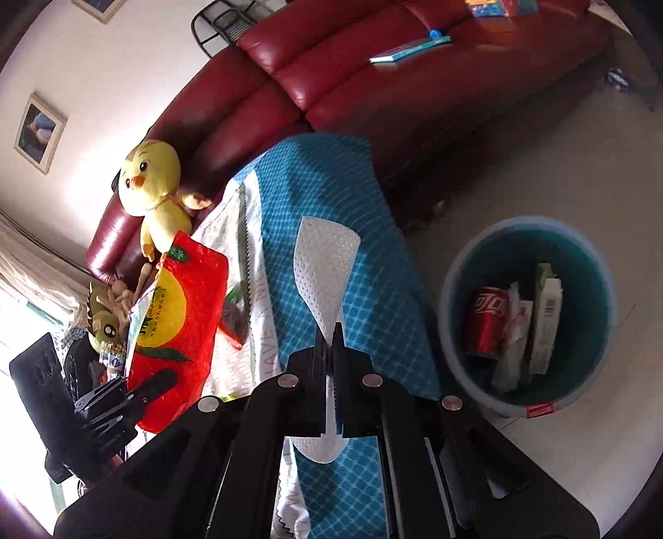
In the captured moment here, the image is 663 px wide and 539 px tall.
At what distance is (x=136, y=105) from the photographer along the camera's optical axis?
833 mm

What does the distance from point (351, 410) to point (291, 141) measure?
1.677ft

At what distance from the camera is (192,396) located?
0.181 m

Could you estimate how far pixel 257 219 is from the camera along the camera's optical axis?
0.456 meters

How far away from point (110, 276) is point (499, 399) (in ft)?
6.178

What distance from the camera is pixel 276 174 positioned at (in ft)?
1.537

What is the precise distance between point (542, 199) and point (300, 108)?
964 mm

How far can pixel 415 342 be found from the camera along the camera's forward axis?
22.8 cm

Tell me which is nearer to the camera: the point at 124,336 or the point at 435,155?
the point at 435,155

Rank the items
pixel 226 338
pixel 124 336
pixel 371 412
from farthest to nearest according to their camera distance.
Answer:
pixel 124 336 → pixel 226 338 → pixel 371 412

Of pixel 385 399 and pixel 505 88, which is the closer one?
pixel 385 399

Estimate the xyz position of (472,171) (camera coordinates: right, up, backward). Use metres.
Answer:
(0.427, 0.283, -0.631)

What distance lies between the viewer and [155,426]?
0.493ft

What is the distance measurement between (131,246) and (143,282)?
0.921ft

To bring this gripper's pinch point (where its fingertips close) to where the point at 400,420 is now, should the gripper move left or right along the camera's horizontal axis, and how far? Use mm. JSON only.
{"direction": "right", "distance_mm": 19}

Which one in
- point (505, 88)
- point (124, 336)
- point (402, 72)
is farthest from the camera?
point (124, 336)

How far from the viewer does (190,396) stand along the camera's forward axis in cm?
18.0

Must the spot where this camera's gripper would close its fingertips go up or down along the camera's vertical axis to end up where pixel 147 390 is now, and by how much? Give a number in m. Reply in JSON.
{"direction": "down", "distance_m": 0.064}

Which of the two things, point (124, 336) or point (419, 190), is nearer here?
point (419, 190)

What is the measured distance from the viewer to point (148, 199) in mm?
789

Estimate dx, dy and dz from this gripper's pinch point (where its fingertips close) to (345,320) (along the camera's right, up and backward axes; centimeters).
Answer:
(1.7, -1.8, -12.8)

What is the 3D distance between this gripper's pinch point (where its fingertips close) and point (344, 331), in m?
0.126

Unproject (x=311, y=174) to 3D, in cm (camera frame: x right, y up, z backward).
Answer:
(-2.7, 15.1, -39.5)

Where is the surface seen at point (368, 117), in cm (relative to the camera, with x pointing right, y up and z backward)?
(10.3, 38.2, -56.3)

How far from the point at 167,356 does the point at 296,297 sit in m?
0.174

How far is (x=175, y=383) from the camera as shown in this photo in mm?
173

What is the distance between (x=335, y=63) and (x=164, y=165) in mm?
784
